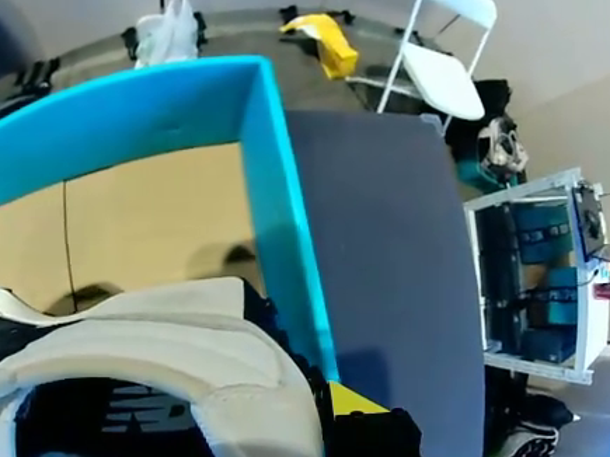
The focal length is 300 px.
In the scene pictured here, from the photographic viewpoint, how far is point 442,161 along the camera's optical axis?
426 millimetres

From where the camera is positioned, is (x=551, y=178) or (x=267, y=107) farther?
(x=551, y=178)

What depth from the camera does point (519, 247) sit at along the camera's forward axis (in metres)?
1.037

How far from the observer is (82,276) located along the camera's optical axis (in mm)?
242

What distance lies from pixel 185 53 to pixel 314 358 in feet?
4.521

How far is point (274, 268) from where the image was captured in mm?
247

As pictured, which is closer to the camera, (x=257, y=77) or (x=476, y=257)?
(x=257, y=77)

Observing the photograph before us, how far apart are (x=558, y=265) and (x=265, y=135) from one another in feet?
4.167

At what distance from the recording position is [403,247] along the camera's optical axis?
36.8 cm

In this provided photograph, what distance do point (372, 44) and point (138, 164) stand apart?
1.778 m

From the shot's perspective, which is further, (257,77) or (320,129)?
(320,129)

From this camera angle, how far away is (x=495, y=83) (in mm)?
1186

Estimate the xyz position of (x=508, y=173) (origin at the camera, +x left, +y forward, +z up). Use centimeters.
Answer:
(-110.1, 132.8, 34.9)

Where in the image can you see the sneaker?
(121, 365)

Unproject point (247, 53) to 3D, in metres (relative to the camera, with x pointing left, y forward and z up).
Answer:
(0.276, 1.251, 0.868)

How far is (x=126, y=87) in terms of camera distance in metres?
0.174

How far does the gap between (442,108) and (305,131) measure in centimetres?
86.0

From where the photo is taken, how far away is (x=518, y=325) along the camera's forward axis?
3.270 feet

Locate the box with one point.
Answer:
(262, 196)
